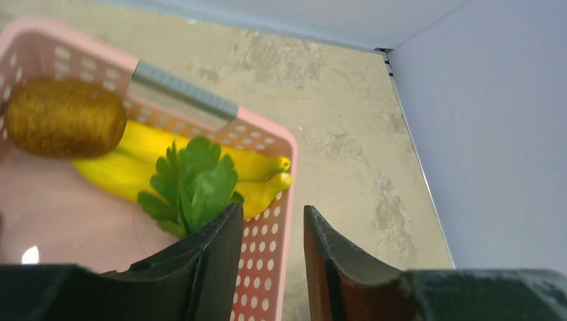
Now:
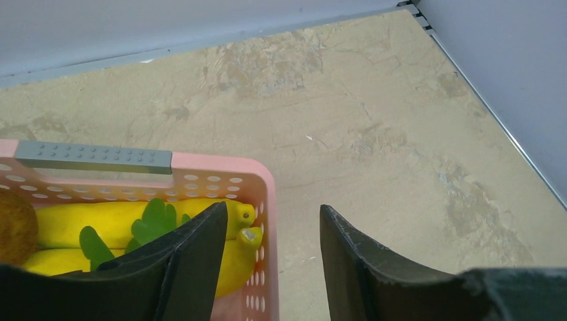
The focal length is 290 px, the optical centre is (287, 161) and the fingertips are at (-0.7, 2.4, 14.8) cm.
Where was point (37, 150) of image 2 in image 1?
[150, 71]
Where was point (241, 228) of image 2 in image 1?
[277, 172]
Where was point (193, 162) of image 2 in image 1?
[250, 118]
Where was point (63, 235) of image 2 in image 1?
[126, 142]
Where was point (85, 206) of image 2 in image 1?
[143, 125]
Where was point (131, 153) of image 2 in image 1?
[212, 96]
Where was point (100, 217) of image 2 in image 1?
[155, 138]
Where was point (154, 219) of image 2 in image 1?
[198, 152]
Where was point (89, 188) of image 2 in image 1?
[154, 112]
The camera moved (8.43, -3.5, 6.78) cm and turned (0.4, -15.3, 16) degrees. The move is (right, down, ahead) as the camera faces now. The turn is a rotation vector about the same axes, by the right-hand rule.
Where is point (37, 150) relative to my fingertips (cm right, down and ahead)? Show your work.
Same point in image 1: (150, 71)
Lens distortion: small
With the camera's turn undone = (150, 71) rotated by (-0.4, 15.3, -16) degrees = (218, 108)
Parallax in x = 218 - 37 = 181 px
Pixels from centre = 218 - 287 = -69 px
Depth = (focal length * move right - pixels from centre * move ahead) / parallax = (290 * 8.43 - (-69) * 6.78) / 181 = (2444.7 - (-467.82)) / 181 = 2912.52 / 181 = 16.1 cm
Right of the camera ≈ -14.1 cm
Down from the camera ≈ -0.7 cm
From the fingertips = (right, down, depth) - fingertips = (-14.1, -0.7, 16.1) - (-0.7, 2.4, 14.8) = (-13.4, -3.1, 1.3) cm
Is that point where the fingertips would close? no
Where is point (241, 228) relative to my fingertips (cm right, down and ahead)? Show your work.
Same point in image 1: (277, 172)
Lens distortion: small
With the camera's turn undone = (277, 172) rotated by (-0.4, 15.3, -16) degrees = (359, 166)
Parallax in x = 359 - 241 = 118 px
Pixels from centre = 359 - 287 = 72 px
Depth = (focal length * move right - pixels from centre * move ahead) / parallax = (290 * 8.43 - 72 * 6.78) / 118 = (2444.7 - 488.16) / 118 = 1956.54 / 118 = 16.6 cm
Right of the camera = (x - centre x) * depth / focal length = (241 - 287) * 16.6 / 290 = -2.6 cm
Down from the camera = (y - centre y) * depth / focal length = (228 - 161) * 16.6 / 290 = 3.8 cm
From the fingertips = (right, down, depth) - fingertips = (-2.6, 3.8, 16.6) - (-0.7, 2.4, 14.8) = (-1.9, 1.4, 1.8) cm
Is that point where the fingertips would close? no
